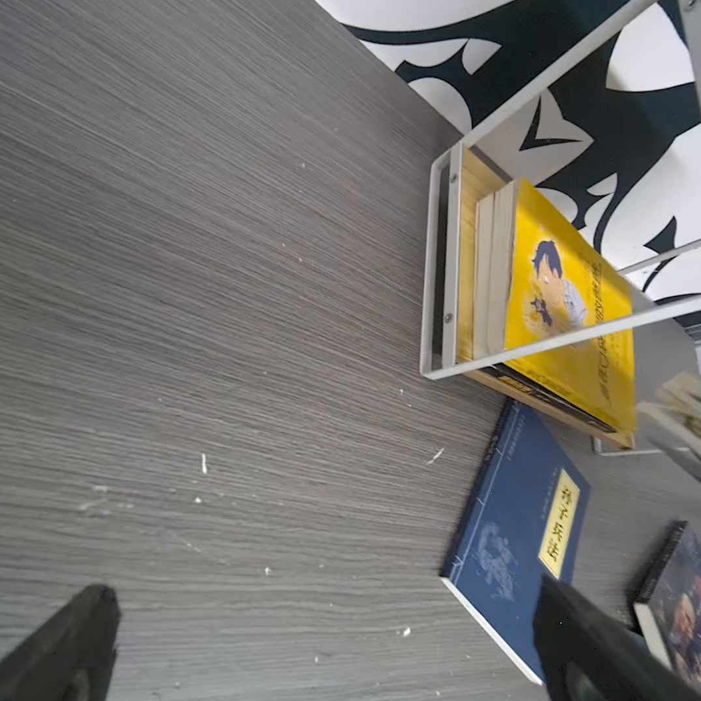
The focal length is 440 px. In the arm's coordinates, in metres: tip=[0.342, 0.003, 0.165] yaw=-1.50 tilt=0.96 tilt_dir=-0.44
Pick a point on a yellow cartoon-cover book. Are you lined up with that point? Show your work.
Yellow cartoon-cover book: pixel (570, 290)
Spot straight below the gripper: (144, 562)
Offset right in the image ≈ 0.294 m
Offset up in the image ≈ 0.185 m
Image right, in the arm's axes = (cos(yaw), sin(yaw)) = (cos(-1.50), sin(-1.50)) = (0.071, -0.997)
Image up, in the arm's axes = (-sin(yaw), cos(yaw)) = (0.997, 0.071)
Move = offset right × image right + offset up × image up = 0.294 × (0.071, -0.997) + 0.185 × (0.997, 0.071) = (0.205, -0.280) m
Goal = tip + move = (0.342, 0.003) + (0.205, -0.280) = (0.547, -0.277) m
Distance to move = √(0.205² + (-0.280)²) = 0.347 m
Lined up (within 0.02 m)? 0.347 ≥ 0.02, so no
